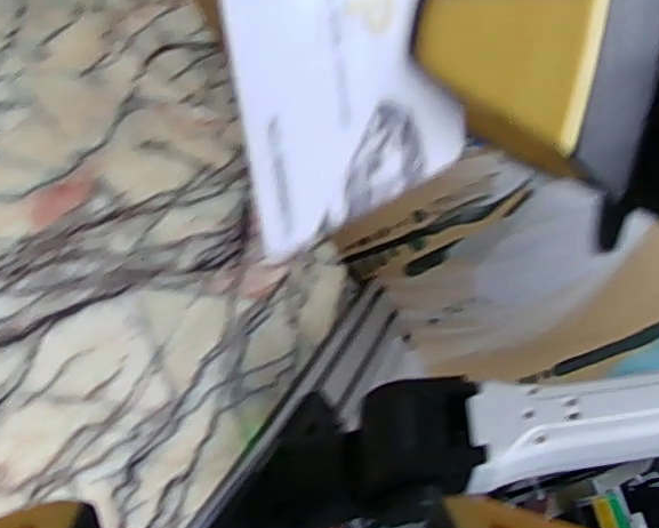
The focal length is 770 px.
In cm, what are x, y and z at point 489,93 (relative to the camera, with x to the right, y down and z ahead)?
(3.2, -3.3, 14.6)

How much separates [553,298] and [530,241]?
0.069m

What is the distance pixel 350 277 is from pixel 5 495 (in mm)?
461

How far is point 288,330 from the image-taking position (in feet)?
2.051

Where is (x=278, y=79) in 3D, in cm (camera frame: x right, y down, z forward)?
(-0.9, -3.1, 12.8)

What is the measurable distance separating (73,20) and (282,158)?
0.463m

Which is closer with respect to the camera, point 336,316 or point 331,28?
point 331,28

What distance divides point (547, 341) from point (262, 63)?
72.5 centimetres

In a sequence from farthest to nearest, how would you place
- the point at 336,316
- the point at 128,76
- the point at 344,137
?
the point at 336,316
the point at 128,76
the point at 344,137

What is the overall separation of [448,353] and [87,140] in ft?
1.566

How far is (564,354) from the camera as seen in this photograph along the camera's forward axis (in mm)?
790

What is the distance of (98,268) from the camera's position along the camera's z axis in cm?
46.6

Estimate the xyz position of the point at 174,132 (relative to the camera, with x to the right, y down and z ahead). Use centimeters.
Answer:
(-12.3, -10.4, 59.2)

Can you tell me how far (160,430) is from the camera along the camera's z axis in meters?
0.458

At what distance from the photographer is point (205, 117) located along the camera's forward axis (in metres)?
0.638

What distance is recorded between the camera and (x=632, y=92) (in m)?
0.161

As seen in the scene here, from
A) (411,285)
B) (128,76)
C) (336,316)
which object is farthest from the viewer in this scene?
(411,285)

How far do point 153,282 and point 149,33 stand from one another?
0.236 metres

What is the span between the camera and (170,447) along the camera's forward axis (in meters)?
0.460

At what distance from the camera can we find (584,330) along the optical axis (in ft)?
2.556

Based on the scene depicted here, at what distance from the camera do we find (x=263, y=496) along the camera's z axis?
1.643 feet

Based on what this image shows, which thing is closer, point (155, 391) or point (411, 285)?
point (155, 391)
